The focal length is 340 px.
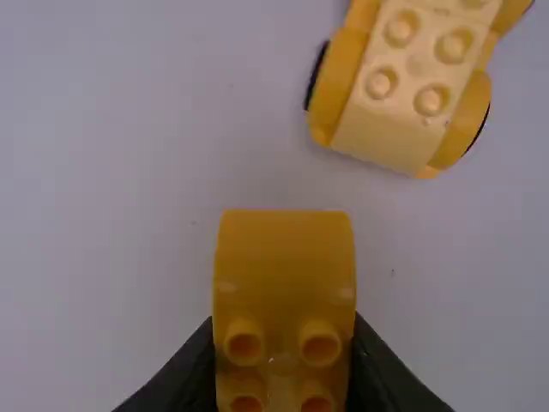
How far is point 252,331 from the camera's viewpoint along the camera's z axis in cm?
7.3

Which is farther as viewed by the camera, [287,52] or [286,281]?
[287,52]

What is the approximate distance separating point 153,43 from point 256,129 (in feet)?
0.197

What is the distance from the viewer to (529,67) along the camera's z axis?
0.439 feet

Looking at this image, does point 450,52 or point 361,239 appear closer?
point 450,52

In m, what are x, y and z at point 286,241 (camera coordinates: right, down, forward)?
(0.001, 0.008, 0.079)

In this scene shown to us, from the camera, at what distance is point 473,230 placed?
148 millimetres

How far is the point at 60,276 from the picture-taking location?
0.178m

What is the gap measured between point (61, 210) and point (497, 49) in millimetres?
214

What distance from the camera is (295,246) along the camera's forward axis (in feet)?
0.255

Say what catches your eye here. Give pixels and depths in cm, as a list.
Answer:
- yellow block [283, 267]: 7.6 cm

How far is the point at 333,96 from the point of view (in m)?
0.116

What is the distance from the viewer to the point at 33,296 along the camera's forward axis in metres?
0.182

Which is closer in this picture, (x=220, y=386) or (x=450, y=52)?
(x=220, y=386)

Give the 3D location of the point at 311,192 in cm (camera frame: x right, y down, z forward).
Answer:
(1.4, -0.8, 15.3)

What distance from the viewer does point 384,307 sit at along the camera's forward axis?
16.0 cm

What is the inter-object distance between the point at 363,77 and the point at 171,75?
3.55 inches

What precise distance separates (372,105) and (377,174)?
0.046m
